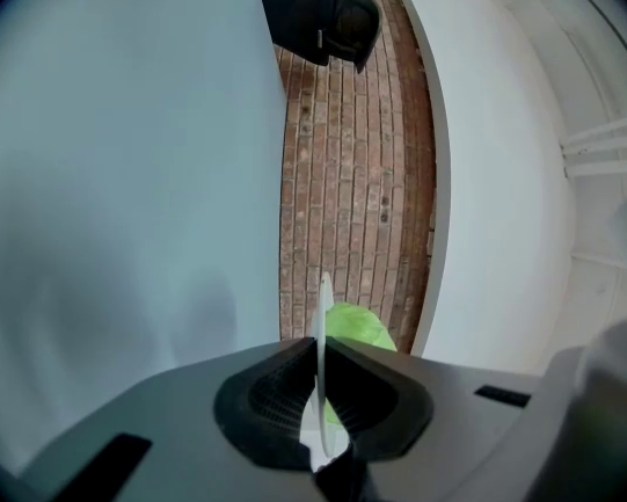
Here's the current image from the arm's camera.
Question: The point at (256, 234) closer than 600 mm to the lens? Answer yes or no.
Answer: yes

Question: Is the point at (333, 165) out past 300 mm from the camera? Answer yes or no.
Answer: yes

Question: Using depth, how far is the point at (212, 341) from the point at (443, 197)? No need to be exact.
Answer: about 834 mm

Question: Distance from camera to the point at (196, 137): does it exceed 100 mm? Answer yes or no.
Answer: yes

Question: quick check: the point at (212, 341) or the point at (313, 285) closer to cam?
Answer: the point at (212, 341)

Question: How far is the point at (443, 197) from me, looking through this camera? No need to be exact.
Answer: about 579 mm

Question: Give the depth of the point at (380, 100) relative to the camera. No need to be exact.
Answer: about 604 mm

